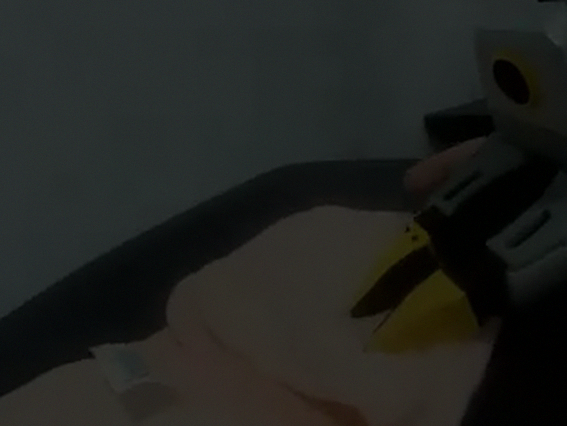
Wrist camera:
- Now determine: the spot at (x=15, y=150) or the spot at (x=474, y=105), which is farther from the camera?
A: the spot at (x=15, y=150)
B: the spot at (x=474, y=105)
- B: the spot at (x=474, y=105)
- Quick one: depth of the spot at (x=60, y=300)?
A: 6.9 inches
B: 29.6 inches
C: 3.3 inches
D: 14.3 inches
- D: 14.3 inches
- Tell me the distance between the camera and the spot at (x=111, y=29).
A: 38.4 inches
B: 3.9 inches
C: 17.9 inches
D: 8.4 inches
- C: 17.9 inches
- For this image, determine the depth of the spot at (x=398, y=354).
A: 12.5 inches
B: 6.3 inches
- B: 6.3 inches
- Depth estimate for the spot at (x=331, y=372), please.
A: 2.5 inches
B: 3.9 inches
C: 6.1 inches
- C: 6.1 inches
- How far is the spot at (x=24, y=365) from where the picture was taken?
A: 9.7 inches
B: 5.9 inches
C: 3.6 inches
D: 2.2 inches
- A: 9.7 inches
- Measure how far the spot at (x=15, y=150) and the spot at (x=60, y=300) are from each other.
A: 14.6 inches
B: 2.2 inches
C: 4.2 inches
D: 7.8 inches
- D: 7.8 inches
